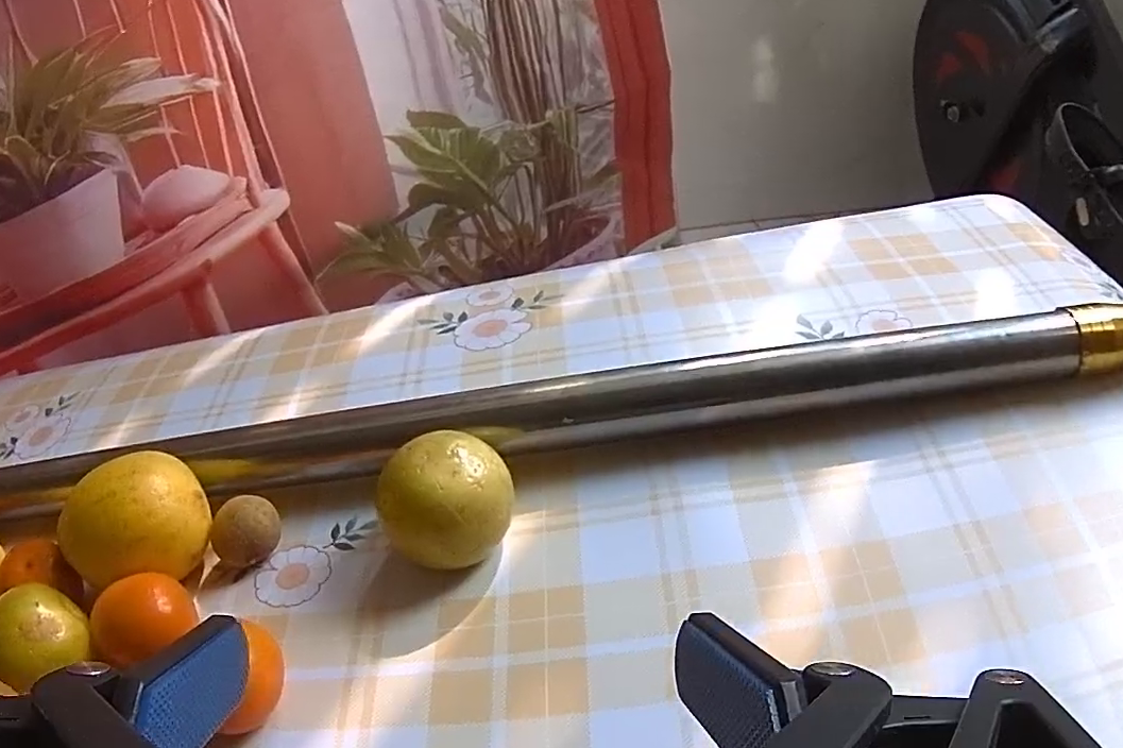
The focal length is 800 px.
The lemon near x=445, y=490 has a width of 4.6 centimetres.
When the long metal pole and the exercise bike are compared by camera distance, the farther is the exercise bike.
